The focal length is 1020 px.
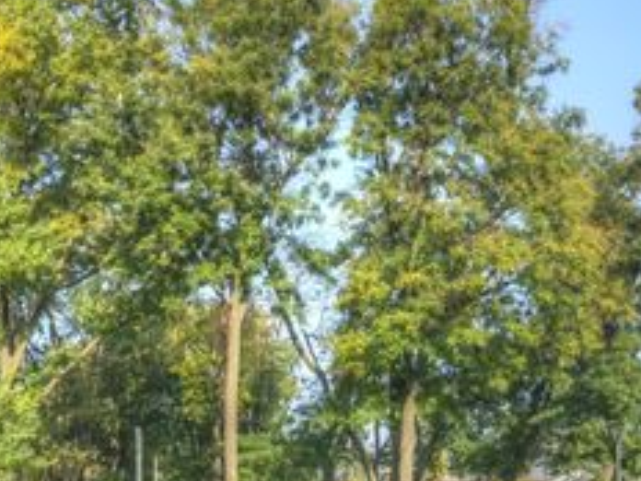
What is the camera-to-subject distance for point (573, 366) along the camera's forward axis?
2524cm

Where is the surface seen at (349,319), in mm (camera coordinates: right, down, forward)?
(585, 1628, 20527)

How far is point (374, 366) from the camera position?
20.2m

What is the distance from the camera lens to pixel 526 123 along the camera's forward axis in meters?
21.9

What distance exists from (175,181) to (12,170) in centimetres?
356

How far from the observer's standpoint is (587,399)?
25387 mm

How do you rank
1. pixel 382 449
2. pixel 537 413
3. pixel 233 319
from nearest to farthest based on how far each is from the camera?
pixel 233 319
pixel 537 413
pixel 382 449

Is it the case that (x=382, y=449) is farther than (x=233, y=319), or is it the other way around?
(x=382, y=449)

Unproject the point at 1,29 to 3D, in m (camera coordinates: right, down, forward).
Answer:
(-6.20, -4.05, 20.09)

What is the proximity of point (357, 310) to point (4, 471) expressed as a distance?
7.50 metres

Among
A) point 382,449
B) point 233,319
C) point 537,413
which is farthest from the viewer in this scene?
point 382,449

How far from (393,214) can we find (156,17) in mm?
6278

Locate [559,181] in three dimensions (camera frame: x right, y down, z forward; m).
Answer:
(4.98, -1.19, 21.49)

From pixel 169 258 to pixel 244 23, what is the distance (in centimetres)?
470

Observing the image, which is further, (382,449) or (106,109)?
(382,449)

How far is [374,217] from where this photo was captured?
21096 millimetres

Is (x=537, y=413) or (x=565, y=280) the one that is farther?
(x=537, y=413)

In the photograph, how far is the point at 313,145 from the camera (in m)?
20.5

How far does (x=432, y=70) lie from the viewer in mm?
21112

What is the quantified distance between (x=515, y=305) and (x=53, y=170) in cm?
1014

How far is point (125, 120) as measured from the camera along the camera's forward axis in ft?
65.6

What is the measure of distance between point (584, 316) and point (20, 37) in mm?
13218

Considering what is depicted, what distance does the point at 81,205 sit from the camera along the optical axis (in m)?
20.9
